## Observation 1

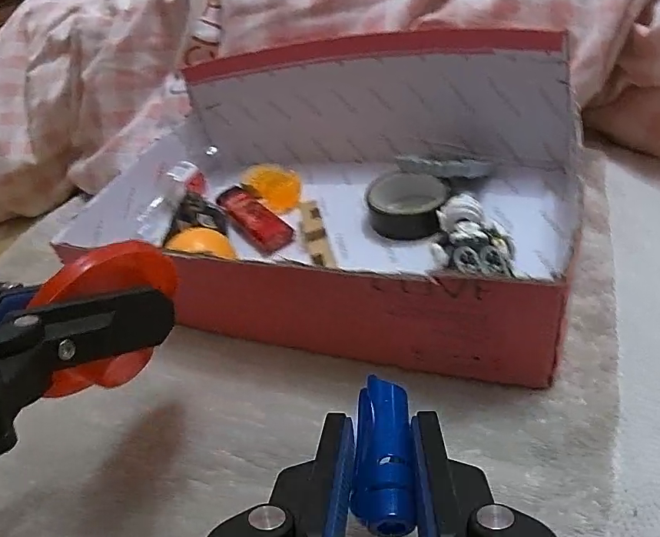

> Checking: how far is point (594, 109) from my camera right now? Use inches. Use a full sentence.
The z-distance from the camera to point (594, 109) is 10.8 inches.
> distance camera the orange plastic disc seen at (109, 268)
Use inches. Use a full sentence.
The orange plastic disc seen at (109, 268) lies at roughly 5.5 inches from the camera.
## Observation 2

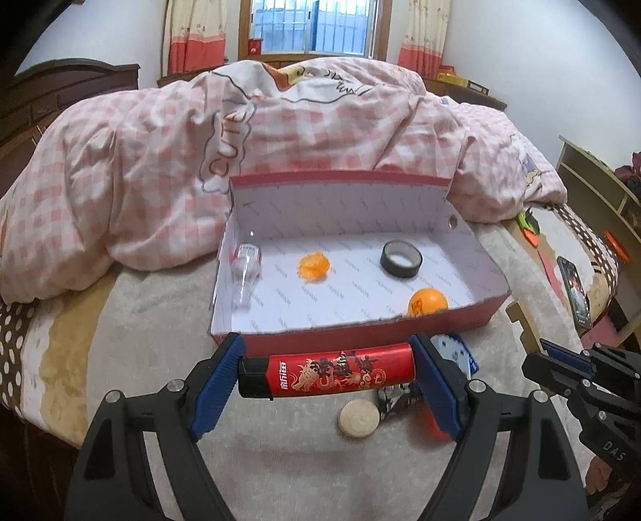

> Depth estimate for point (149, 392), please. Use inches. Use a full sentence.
Seen from the camera, point (149, 392) lies at a depth of 6.2 inches.
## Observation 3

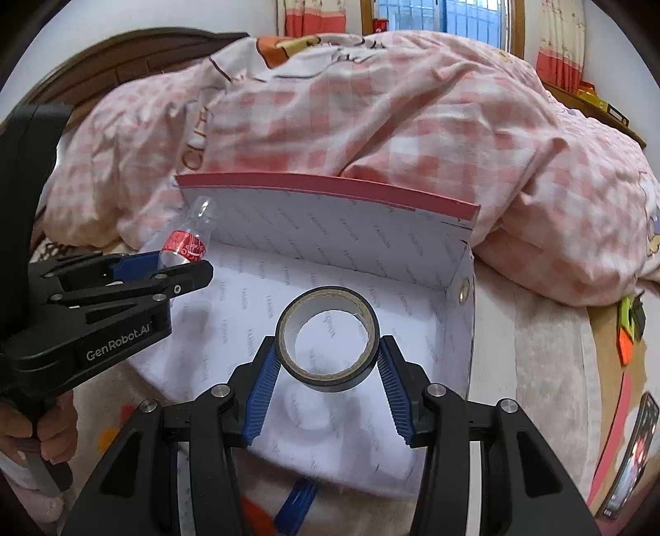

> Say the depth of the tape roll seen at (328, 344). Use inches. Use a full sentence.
From the viewpoint of this photo, the tape roll seen at (328, 344) is 7.2 inches away.
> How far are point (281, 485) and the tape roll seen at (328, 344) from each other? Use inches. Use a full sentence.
The actual distance between point (281, 485) and the tape roll seen at (328, 344) is close to 4.3 inches.
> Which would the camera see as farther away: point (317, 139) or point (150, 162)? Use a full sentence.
For point (317, 139) versus point (150, 162), the deeper object is point (150, 162).
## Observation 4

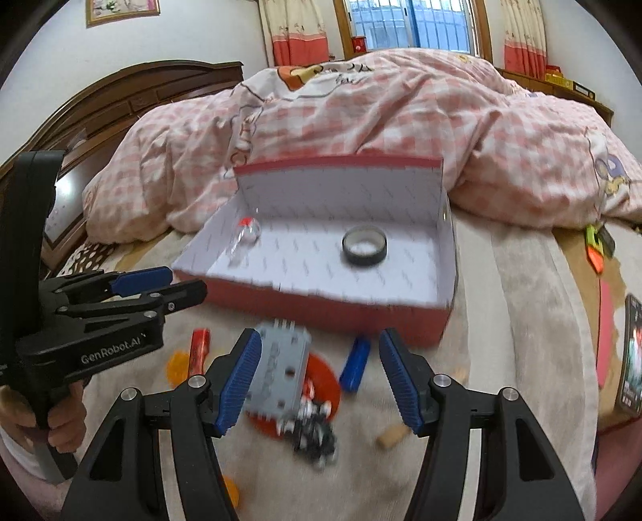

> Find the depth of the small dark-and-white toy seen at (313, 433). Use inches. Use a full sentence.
Judging by eye, the small dark-and-white toy seen at (313, 433) is 5.1 inches from the camera.
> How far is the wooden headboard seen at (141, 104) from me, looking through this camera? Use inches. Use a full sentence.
The estimated depth of the wooden headboard seen at (141, 104) from the camera is 31.7 inches.
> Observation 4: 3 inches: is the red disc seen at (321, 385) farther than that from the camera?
Yes
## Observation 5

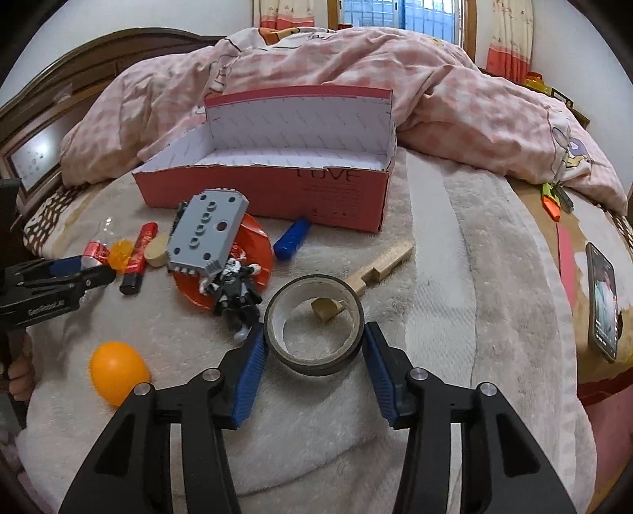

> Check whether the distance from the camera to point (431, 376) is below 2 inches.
No
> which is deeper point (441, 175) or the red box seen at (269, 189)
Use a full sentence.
Between point (441, 175) and the red box seen at (269, 189), the more distant from the lens is point (441, 175).
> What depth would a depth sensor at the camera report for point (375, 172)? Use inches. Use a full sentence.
The camera depth at point (375, 172) is 5.9 inches.
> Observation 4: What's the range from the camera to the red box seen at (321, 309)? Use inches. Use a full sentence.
Relative to the camera, the red box seen at (321, 309) sits at a depth of 7.2 inches.
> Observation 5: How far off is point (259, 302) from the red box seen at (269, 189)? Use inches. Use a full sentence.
The estimated distance from point (259, 302) to the red box seen at (269, 189) is 3.7 inches.
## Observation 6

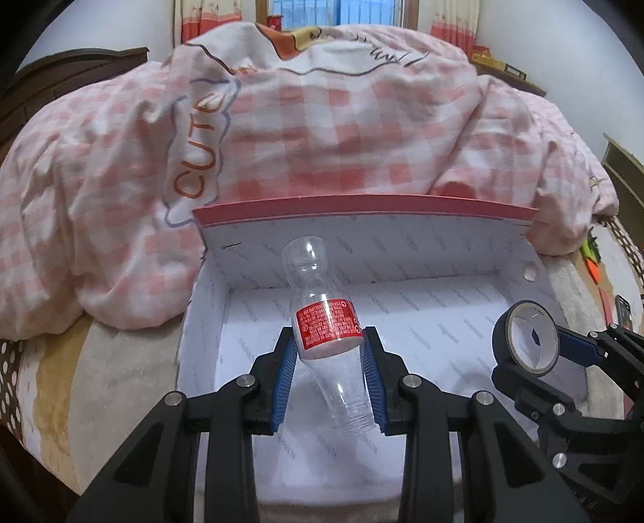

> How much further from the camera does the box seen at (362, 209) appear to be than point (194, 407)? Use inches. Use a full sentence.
Depth-wise, the box seen at (362, 209) exceeds point (194, 407) by 3.5 inches.
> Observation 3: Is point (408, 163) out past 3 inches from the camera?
Yes
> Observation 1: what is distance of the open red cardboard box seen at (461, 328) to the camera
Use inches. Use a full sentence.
Measured from the camera, the open red cardboard box seen at (461, 328) is 6.1 inches away.
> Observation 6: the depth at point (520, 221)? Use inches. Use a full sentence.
The camera's distance to point (520, 221) comes out to 6.2 inches.
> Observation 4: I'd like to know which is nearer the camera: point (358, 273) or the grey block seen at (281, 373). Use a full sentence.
Of point (358, 273) and the grey block seen at (281, 373), the camera is closer to the grey block seen at (281, 373).
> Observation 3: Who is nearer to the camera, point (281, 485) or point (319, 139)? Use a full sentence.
Between point (281, 485) and point (319, 139), the one that comes first in depth is point (281, 485).
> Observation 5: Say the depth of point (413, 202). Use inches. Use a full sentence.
From the lens, point (413, 202) is about 8.4 inches away.
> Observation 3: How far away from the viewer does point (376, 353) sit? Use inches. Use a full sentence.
Point (376, 353) sits 4.0 inches from the camera.
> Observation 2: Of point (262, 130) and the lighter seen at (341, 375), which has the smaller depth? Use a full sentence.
Of point (262, 130) and the lighter seen at (341, 375), the one in front from the camera's view is the lighter seen at (341, 375).
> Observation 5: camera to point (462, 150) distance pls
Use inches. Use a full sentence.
In camera coordinates, point (462, 150) has a depth of 10.1 inches.
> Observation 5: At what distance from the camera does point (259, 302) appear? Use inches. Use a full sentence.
The camera's distance to point (259, 302) comes out to 5.2 inches.
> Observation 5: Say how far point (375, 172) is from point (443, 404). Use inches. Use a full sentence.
The Euclidean distance from point (375, 172) to point (443, 404) measures 5.5 inches.
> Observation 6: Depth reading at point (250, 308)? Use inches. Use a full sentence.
The z-distance from the camera to point (250, 308) is 7.8 inches.
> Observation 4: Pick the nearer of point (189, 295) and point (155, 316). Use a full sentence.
Of point (189, 295) and point (155, 316), the shallower in depth is point (155, 316).
